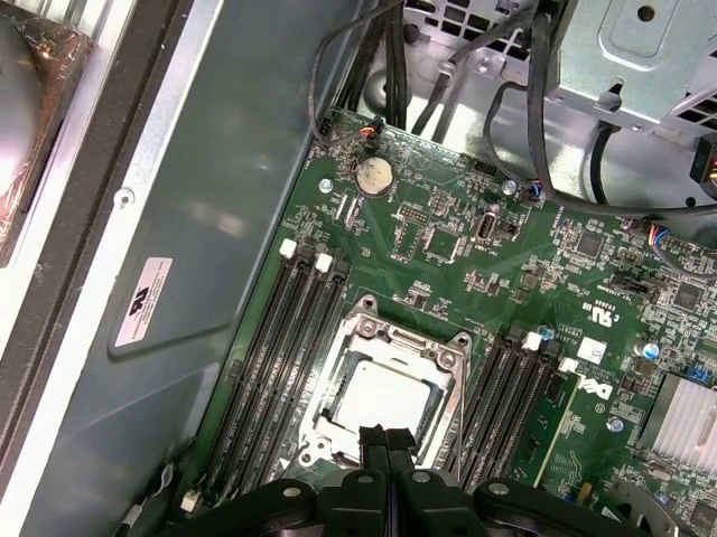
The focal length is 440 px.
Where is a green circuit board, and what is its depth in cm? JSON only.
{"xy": [549, 273], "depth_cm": 24.1}
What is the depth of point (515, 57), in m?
0.246
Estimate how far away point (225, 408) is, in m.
0.247
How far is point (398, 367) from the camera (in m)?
0.239
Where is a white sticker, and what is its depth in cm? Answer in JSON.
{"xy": [140, 310], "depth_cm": 14.2}
